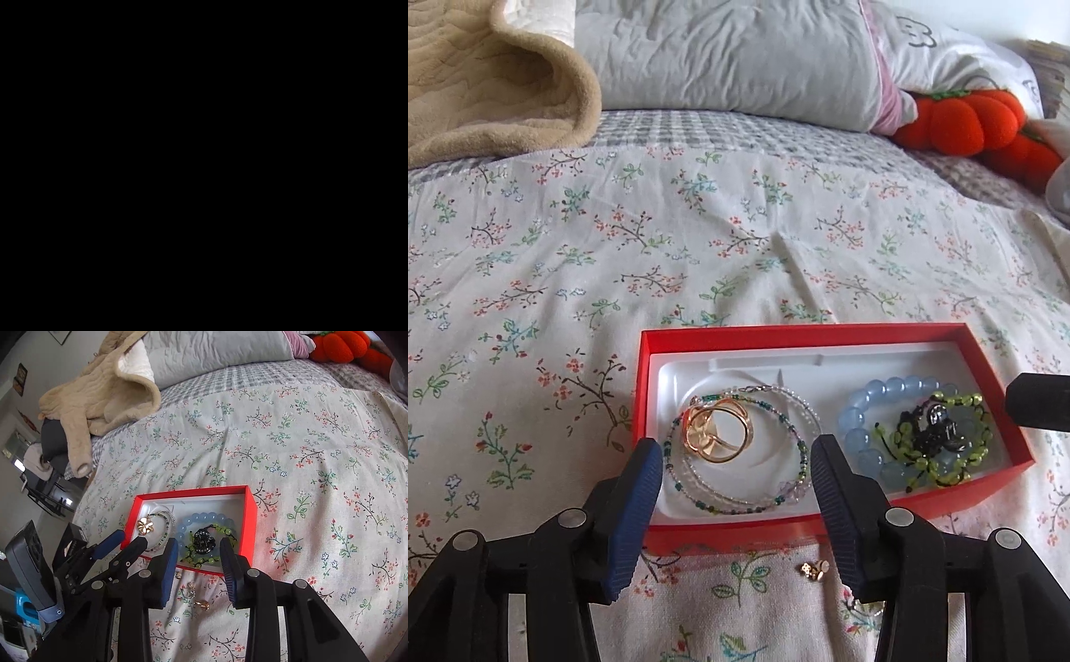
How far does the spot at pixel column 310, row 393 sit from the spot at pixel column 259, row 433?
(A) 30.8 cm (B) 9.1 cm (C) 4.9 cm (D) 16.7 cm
D
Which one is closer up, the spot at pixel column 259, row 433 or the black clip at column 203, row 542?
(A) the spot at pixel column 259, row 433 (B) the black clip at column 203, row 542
B
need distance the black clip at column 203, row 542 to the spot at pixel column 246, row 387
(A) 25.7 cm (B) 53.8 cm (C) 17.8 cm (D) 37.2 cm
D
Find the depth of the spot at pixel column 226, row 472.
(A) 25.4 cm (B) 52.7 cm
A
